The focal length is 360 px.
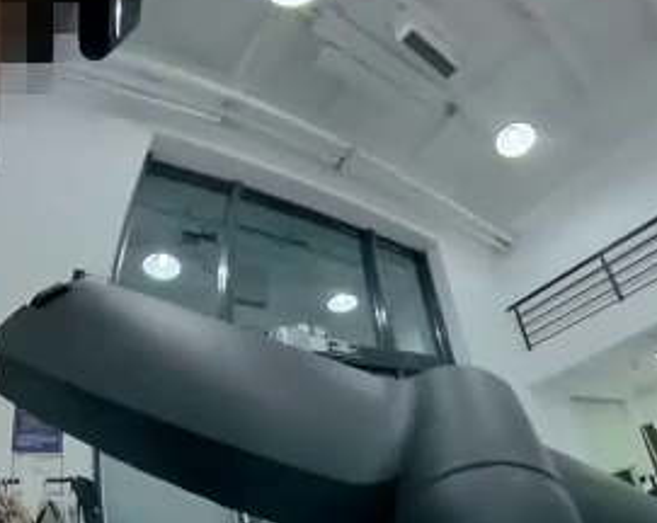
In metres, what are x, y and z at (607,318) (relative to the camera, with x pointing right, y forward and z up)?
(3.374, 3.650, -0.519)

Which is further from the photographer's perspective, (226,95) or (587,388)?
(587,388)

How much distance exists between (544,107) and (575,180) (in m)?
1.367

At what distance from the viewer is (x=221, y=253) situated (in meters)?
3.802

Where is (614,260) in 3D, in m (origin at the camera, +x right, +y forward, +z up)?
(3.566, 3.864, 0.259)

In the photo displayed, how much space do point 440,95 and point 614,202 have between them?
2.755 metres

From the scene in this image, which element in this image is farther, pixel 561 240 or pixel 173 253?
pixel 561 240

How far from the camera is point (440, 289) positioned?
16.003 ft

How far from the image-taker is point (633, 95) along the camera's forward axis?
155.05 inches

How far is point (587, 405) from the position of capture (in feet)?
15.964

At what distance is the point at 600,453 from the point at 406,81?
623.5cm

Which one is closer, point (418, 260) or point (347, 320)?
point (347, 320)

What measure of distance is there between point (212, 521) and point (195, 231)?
2.523 meters

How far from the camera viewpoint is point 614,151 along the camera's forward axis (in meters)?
4.527

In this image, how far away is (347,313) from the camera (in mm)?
4131

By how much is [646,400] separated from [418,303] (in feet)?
18.381

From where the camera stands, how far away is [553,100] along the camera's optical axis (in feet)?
14.080

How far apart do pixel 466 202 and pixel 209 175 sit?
3622mm

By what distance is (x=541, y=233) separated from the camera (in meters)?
5.174

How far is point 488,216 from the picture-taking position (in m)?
5.920

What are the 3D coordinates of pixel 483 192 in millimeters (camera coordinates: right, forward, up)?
(2280, 5546, 1175)
